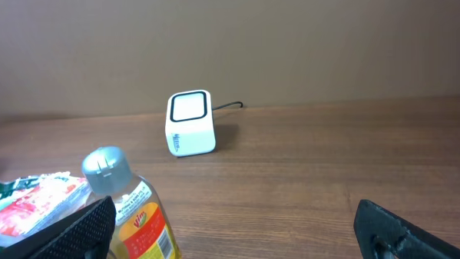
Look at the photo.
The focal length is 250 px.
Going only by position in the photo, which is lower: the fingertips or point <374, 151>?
In the photo, the fingertips appear lower than point <374, 151>.

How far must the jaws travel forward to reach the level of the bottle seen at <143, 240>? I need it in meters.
About 0.07 m along the axis.

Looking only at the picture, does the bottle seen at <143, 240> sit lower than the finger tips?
Yes.

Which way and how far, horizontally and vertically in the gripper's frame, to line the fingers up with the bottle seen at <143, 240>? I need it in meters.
Move the gripper 0.07 m to the left and 0.10 m down.

